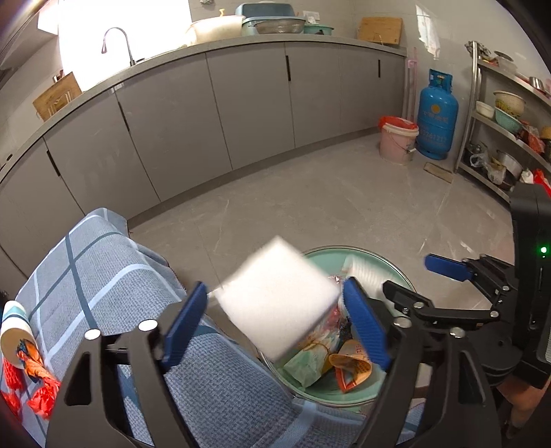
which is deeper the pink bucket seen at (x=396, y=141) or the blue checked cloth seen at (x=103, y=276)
the pink bucket

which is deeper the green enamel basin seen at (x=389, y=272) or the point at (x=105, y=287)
the green enamel basin seen at (x=389, y=272)

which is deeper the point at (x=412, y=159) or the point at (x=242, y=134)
the point at (x=412, y=159)

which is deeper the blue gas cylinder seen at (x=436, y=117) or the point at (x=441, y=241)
the blue gas cylinder seen at (x=436, y=117)

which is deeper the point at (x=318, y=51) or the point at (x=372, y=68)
the point at (x=372, y=68)

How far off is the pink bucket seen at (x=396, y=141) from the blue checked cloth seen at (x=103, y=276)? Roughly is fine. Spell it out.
one thousand three hundred eighty-eight millimetres

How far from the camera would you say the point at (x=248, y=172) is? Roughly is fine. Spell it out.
one thousand one hundred seventy-one millimetres

